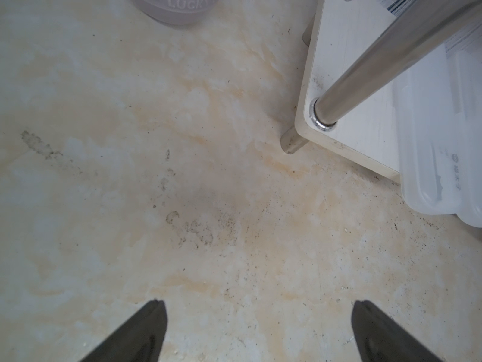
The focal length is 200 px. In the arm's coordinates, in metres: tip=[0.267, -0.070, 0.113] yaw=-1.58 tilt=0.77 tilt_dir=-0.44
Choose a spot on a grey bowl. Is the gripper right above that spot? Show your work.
Grey bowl: pixel (162, 11)
Going straight down, the gripper lands at: (212, 273)
Error right in the image ≈ -0.059 m
Error up in the image ≈ 0.212 m
Image right, in the arm's axes = (cos(yaw), sin(yaw)) = (cos(-1.58), sin(-1.58)) = (-0.009, -1.000)
Image up, in the arm's axes = (-sin(yaw), cos(yaw)) = (1.000, -0.009)
Move = error right × image right + error up × image up = -0.059 × (-0.009, -1.000) + 0.212 × (1.000, -0.009) = (0.213, 0.057) m
Target = tip + move = (0.267, -0.070) + (0.213, 0.057) = (0.480, -0.013) m
Length of the move = √(0.213² + 0.057²) = 0.220 m
Lined up (within 0.02 m)? 0.220 ≥ 0.02, so no
